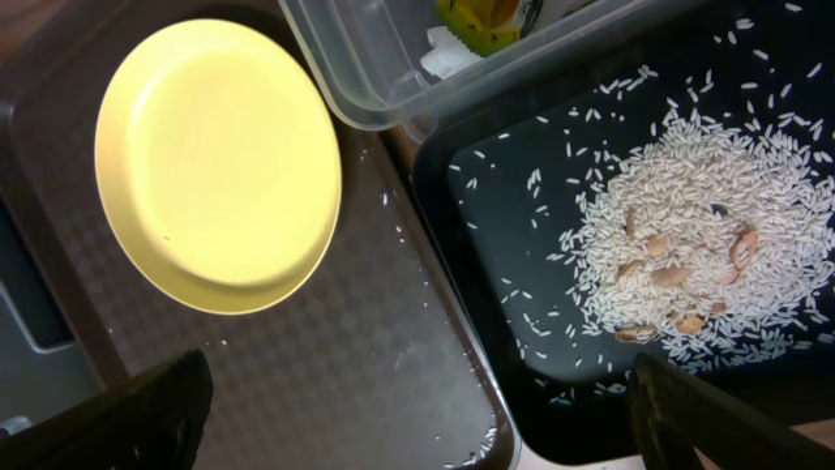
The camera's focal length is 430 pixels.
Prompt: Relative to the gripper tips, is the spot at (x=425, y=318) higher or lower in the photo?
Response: higher

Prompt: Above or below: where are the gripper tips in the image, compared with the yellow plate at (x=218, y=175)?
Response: below

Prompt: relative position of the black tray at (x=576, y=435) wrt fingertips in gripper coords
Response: right by 9.5 centimeters, down by 13.9 centimeters and forward by 10.4 centimeters

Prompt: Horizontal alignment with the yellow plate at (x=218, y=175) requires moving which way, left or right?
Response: left

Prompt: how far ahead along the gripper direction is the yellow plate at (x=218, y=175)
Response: approx. 20.5 centimeters

